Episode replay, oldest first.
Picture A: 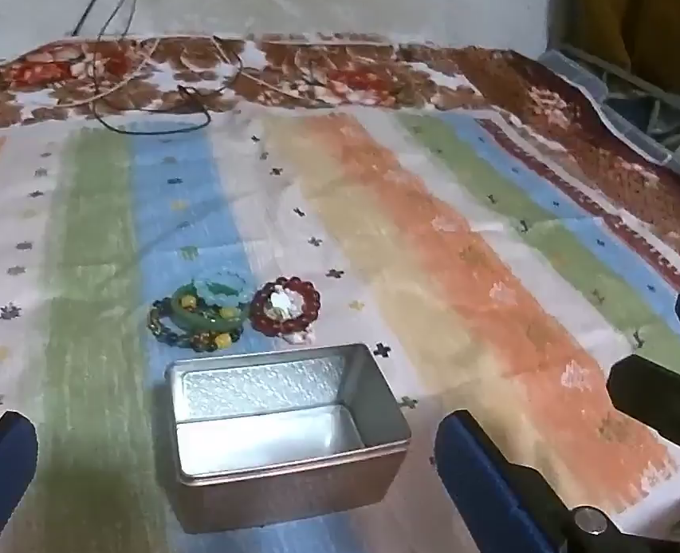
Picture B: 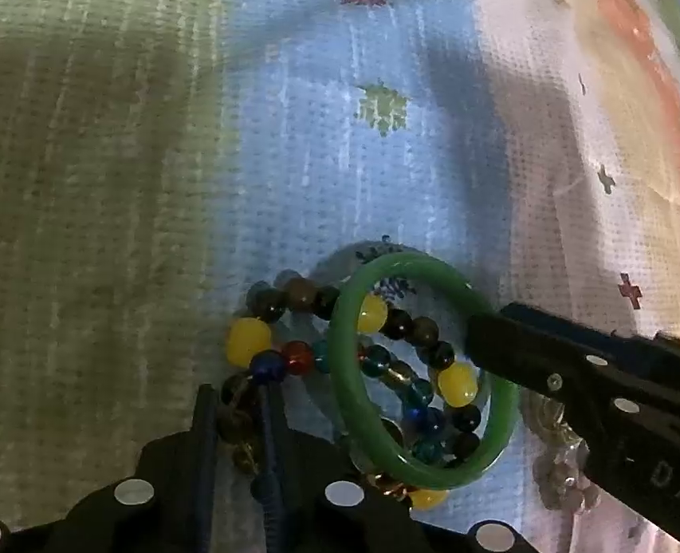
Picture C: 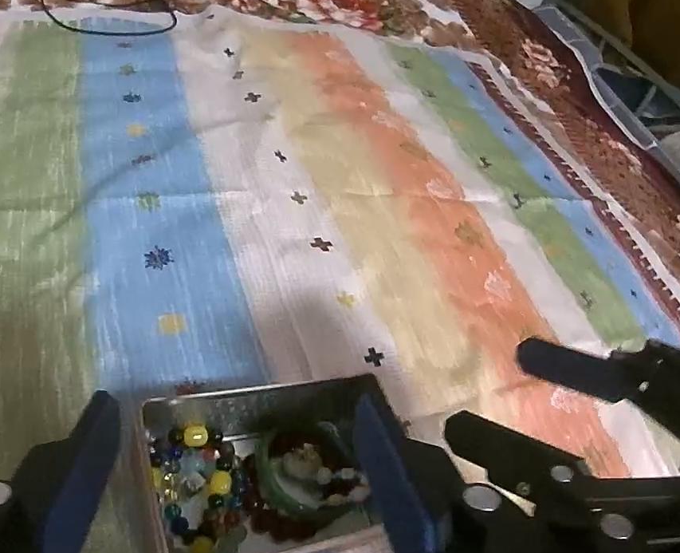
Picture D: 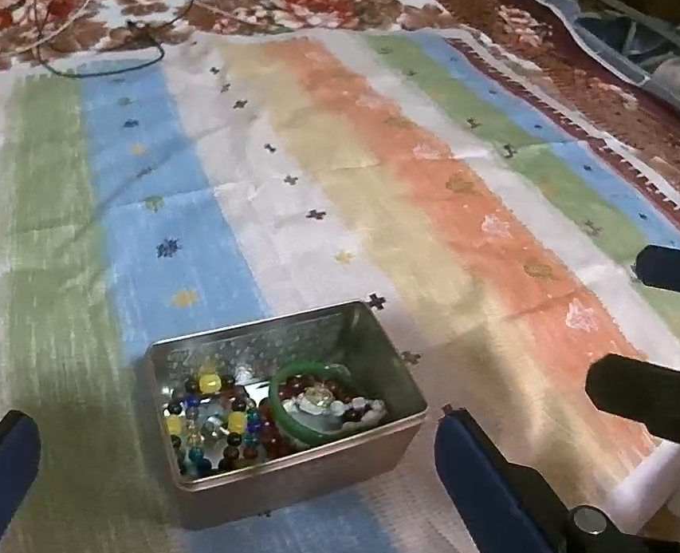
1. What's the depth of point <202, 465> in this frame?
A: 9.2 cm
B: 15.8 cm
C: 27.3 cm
C
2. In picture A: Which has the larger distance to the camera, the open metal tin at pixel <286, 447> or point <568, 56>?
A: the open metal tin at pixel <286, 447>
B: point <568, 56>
B
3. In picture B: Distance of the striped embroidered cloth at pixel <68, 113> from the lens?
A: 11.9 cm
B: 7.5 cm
A
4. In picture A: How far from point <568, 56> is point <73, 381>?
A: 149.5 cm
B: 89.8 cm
A
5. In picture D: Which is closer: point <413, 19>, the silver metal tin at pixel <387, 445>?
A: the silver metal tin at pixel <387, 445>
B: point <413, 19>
A
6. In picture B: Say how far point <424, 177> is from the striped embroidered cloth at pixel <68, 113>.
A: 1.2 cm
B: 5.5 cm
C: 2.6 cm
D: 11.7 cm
D
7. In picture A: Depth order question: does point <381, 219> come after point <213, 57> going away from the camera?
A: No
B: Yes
A
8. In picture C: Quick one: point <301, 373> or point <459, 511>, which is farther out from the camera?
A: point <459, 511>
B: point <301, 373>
B
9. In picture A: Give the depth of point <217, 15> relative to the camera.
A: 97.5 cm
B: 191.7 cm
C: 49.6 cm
A
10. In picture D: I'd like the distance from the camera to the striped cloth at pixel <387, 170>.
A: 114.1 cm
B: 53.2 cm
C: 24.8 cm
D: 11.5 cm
B
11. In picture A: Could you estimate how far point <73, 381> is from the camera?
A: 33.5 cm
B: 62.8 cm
A
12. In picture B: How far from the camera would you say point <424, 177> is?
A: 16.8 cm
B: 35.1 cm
A
